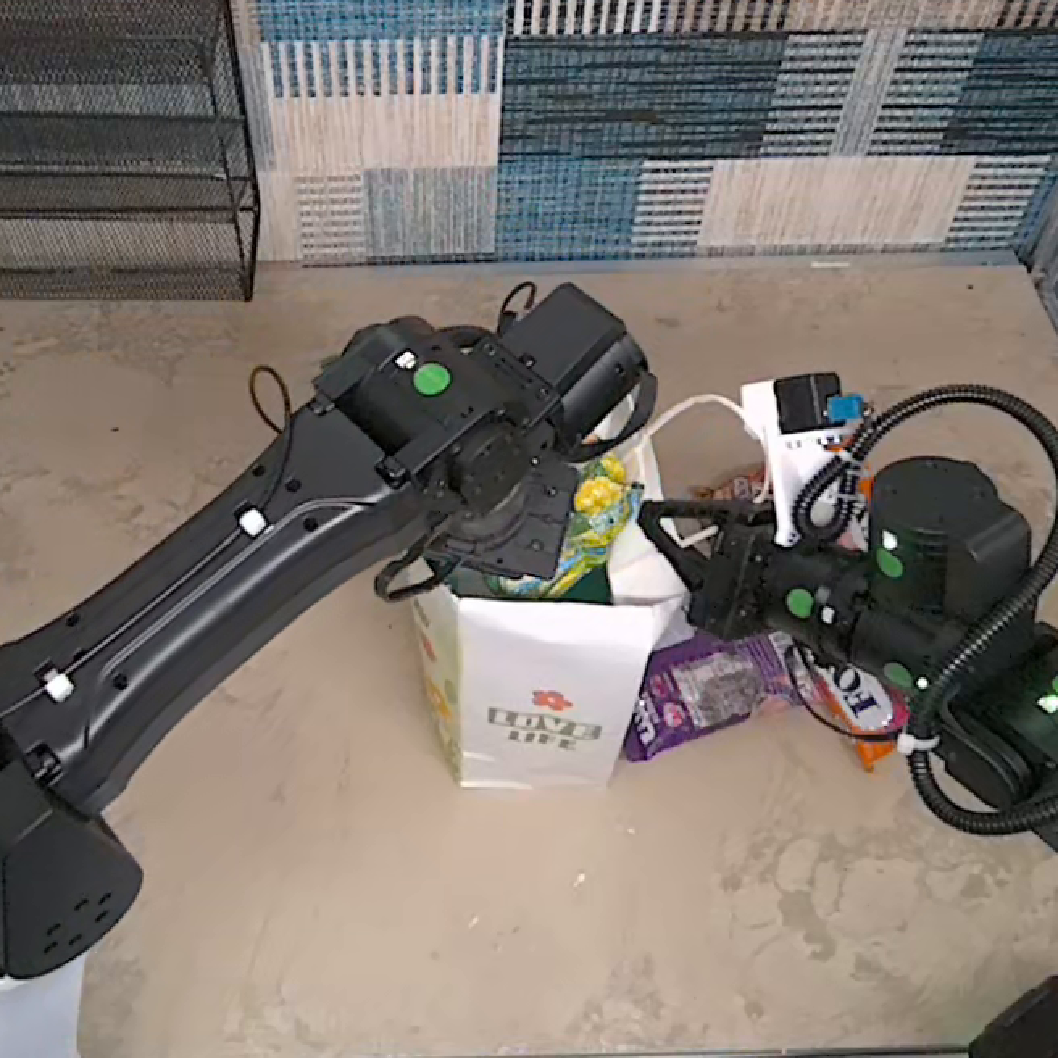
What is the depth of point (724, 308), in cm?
121.4
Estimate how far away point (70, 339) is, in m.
1.19
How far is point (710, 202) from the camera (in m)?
1.24
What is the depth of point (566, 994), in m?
0.82
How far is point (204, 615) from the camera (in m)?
0.47
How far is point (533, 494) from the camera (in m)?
0.68
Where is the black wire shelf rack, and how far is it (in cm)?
(36, 115), 113.5 cm
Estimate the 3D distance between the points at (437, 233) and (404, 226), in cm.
3.5
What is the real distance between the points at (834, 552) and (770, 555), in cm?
3.4
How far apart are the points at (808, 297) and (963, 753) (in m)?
0.73
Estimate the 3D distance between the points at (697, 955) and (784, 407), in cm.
40.1
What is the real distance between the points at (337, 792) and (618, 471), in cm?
33.3
